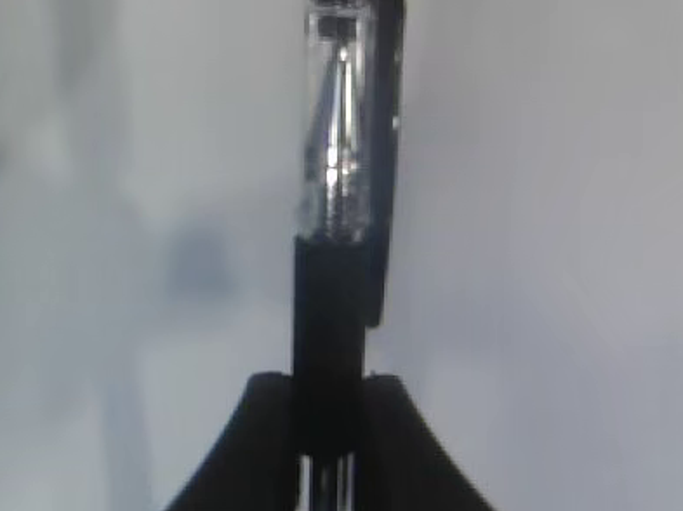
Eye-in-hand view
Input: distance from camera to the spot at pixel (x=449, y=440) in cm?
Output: Roughly 21.4 cm.
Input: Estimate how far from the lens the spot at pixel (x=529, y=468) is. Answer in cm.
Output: Roughly 21.8 cm.
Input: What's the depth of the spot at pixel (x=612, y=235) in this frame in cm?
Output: Roughly 22.8 cm.
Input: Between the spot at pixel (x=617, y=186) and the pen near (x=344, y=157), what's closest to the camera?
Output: The pen near (x=344, y=157).
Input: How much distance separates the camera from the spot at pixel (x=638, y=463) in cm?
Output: Roughly 22.5 cm.
